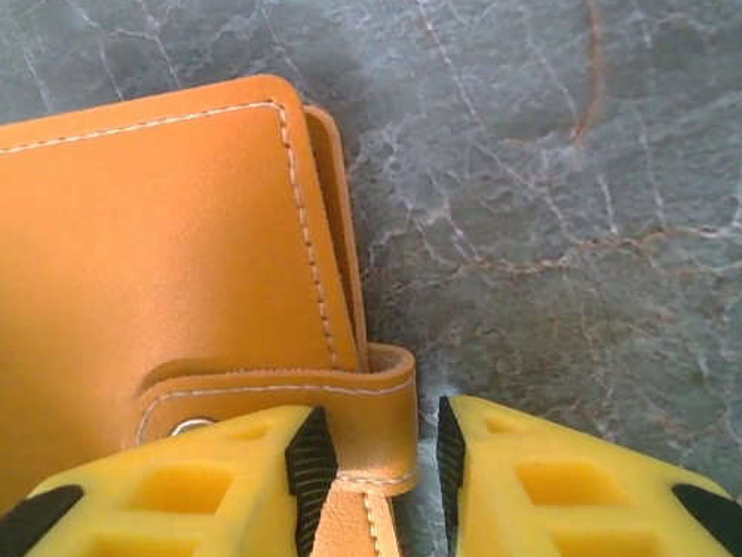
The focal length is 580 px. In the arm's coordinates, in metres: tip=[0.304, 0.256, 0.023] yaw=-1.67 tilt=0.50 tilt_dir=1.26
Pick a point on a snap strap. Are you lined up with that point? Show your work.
Snap strap: pixel (340, 394)
Going straight down, the gripper lands at: (376, 421)
Error right in the image ≈ -0.002 m
Error up in the image ≈ 0.010 m
Image right, in the arm's axes = (cos(yaw), sin(yaw)) = (cos(-1.67), sin(-1.67)) = (-0.099, -0.995)
Image up, in the arm's axes = (-sin(yaw), cos(yaw)) = (0.995, -0.099)
Move = error right × image right + error up × image up = -0.002 × (-0.099, -0.995) + 0.010 × (0.995, -0.099) = (0.010, 0.001) m
Target = tip + move = (0.304, 0.256) + (0.010, 0.001) = (0.314, 0.257) m
Distance to move = √(0.010² + 0.001²) = 0.010 m
Lined up (within 0.02 m)? 0.010 < 0.02, so yes
